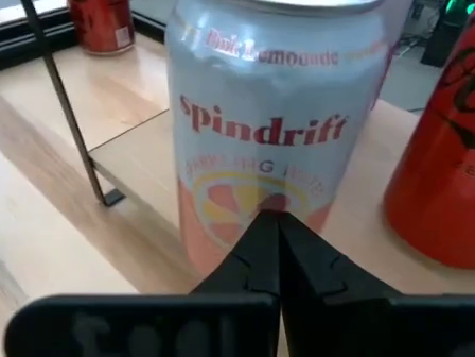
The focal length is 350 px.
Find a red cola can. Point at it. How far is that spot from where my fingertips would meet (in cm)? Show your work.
Where the fingertips would meet: pixel (275, 226), depth ≈ 10.9 cm
Red cola can: pixel (98, 0), depth ≈ 36.0 cm
Ahead = object depth − fingertip depth = 36.0 − 10.9 = 25.1 cm
Right of the fingertips ≈ -16.3 cm
Down from the fingertips ≈ -19.5 cm
Distance = √(ahead² + right² + down²) = √(25.1² + (-16.3)² + (-19.5)²) = 35.7 cm
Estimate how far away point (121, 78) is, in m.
0.374
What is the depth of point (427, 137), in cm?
14.7
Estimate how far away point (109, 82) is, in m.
0.366
